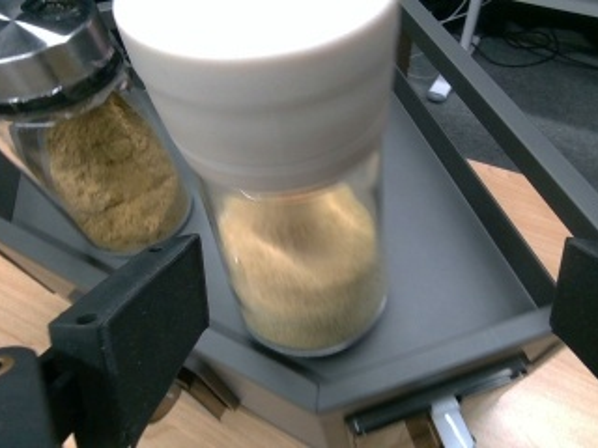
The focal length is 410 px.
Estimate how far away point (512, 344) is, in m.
0.147
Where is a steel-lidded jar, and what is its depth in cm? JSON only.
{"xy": [36, 68], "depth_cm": 13.2}
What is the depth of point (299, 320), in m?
0.132
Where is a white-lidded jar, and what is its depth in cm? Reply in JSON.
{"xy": [266, 71], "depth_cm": 7.3}
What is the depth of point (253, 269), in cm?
12.0
